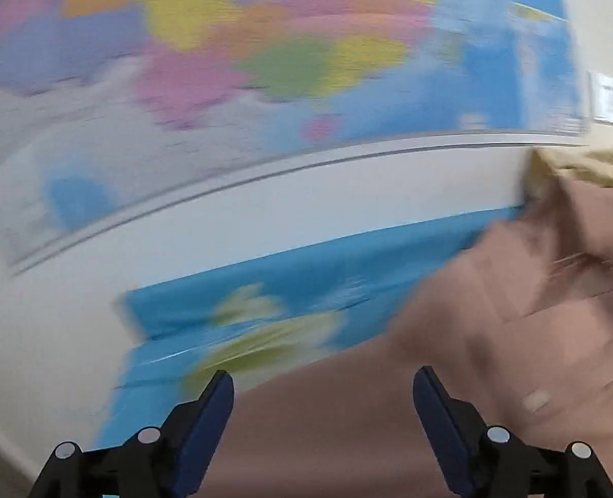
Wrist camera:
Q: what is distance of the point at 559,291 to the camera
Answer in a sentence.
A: That's 0.227 m.
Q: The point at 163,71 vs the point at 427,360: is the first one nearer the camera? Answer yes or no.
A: No
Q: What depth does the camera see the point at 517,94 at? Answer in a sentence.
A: It's roughly 0.323 m from the lens.
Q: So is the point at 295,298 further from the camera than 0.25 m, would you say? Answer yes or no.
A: Yes
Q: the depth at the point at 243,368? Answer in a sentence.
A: I'd say 0.272 m.
